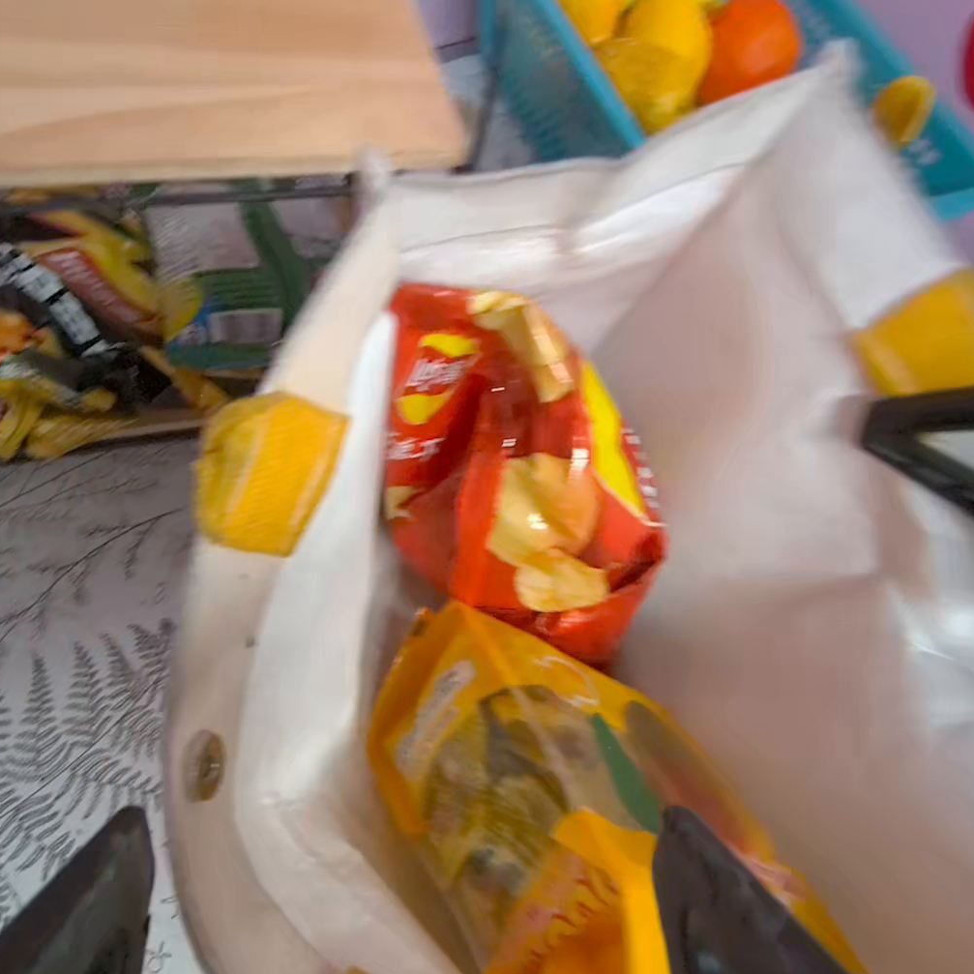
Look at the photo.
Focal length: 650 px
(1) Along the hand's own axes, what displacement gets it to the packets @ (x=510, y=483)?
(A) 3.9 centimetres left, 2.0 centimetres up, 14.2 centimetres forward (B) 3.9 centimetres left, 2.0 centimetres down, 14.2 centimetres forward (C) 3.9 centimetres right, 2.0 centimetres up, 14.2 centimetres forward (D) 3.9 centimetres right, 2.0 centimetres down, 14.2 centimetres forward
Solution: (D)
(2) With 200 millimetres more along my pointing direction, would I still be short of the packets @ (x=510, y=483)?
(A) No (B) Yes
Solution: (A)
